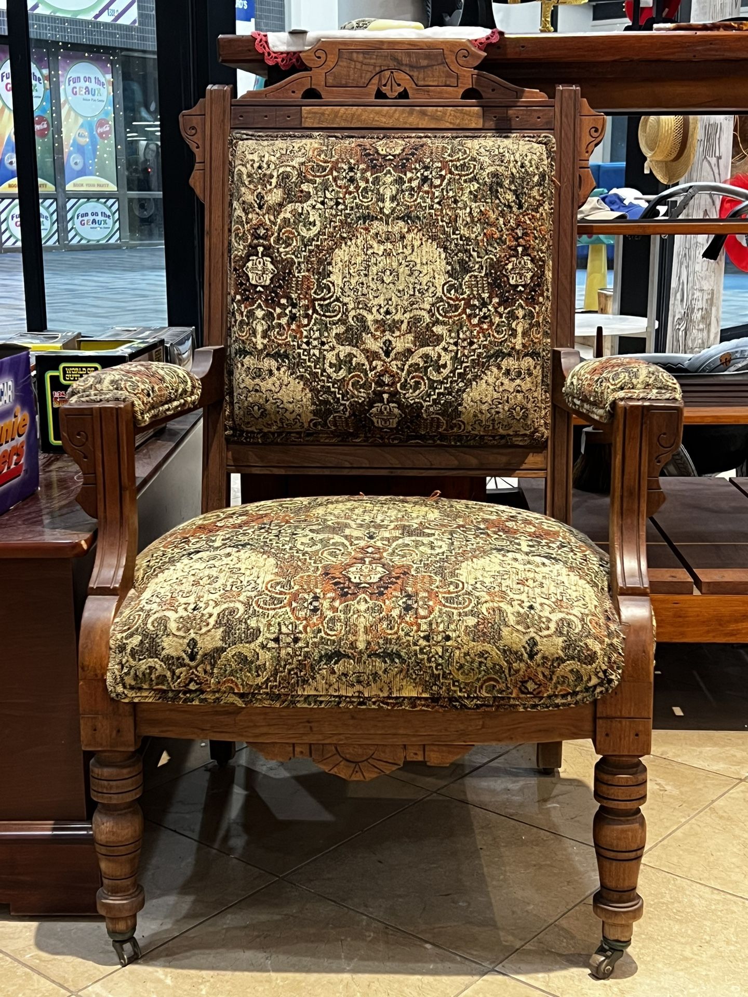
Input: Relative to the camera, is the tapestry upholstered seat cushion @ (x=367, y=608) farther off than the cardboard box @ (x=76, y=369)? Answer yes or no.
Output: No.
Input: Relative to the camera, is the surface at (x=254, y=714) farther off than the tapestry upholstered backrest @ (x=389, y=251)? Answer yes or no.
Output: No.
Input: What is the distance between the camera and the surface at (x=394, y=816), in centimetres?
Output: About 269.7 centimetres.
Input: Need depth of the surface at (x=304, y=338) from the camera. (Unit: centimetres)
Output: The surface at (x=304, y=338) sits about 261.2 centimetres away.
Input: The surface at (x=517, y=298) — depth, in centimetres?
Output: I'd say 260.8 centimetres.
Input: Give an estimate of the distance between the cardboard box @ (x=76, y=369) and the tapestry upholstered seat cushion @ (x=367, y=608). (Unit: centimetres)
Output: It's about 81.0 centimetres.
